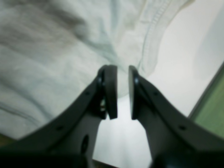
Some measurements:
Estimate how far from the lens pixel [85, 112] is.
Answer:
7.0 cm from the camera.
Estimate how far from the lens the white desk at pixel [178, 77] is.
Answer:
21.8 cm from the camera.
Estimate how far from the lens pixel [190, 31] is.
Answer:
20.6 cm from the camera.
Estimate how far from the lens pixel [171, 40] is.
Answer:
19.6 cm from the camera.
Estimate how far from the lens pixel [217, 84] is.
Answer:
25.9 cm from the camera.
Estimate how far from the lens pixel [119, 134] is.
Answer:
20.2 cm from the camera.
